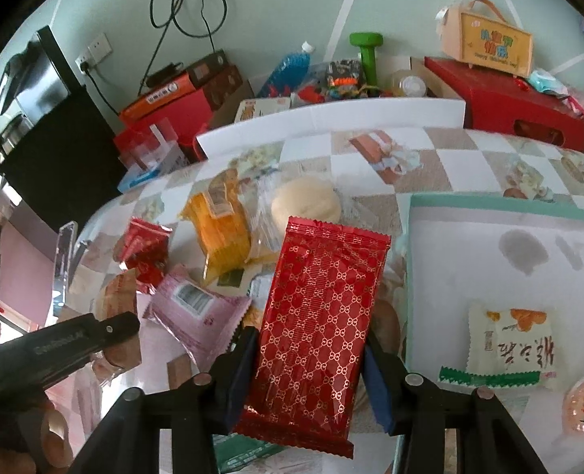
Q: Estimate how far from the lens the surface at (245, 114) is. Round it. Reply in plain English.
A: I'd say 17 inches.
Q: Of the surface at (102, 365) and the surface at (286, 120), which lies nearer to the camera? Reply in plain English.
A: Going with the surface at (102, 365).
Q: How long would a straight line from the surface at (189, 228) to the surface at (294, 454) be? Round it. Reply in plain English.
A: Approximately 10 inches.
